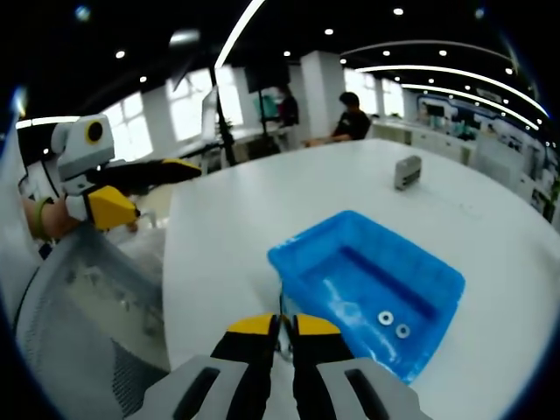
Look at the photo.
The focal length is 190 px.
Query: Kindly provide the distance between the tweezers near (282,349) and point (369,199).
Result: About 32 centimetres, straight-line.
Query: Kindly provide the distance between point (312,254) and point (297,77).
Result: About 489 centimetres, straight-line.
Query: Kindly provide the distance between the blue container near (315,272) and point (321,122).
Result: About 397 centimetres, straight-line.
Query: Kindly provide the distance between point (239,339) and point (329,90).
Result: About 407 centimetres, straight-line.
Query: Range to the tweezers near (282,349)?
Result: I'd estimate 14 centimetres.
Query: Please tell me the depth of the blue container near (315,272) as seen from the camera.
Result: It's roughly 21 centimetres from the lens.
